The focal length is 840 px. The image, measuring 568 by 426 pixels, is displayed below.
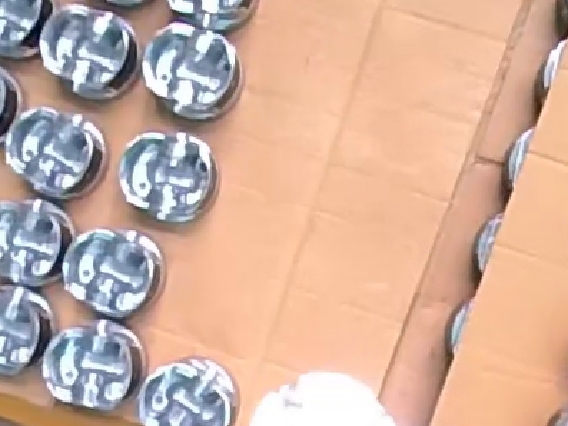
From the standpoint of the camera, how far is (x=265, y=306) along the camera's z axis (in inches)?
31.10

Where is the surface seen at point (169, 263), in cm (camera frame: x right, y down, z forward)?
(-10.9, 4.8, 79.4)

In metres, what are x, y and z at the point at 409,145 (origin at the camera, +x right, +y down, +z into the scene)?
(0.116, -0.063, 0.775)

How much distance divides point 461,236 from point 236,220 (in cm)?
22.3

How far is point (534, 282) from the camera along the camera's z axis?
2.520 feet

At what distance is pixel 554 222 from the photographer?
2.519 feet

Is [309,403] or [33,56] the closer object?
[309,403]

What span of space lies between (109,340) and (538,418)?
39.9cm

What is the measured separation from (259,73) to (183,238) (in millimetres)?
172

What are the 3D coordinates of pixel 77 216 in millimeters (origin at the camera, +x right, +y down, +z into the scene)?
(-199, 3, 807)

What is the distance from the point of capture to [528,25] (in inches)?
32.44

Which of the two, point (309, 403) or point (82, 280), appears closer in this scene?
point (309, 403)

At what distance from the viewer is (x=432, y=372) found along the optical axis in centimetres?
83.1

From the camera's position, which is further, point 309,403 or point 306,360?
point 306,360

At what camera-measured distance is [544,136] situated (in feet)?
2.52

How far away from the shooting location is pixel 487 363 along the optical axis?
0.77 m

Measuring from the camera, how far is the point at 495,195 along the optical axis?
82.6 centimetres

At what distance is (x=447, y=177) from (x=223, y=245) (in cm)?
21.7

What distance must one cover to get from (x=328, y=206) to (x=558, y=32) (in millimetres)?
284

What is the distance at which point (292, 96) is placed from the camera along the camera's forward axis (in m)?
0.79

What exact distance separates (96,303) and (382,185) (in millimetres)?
284
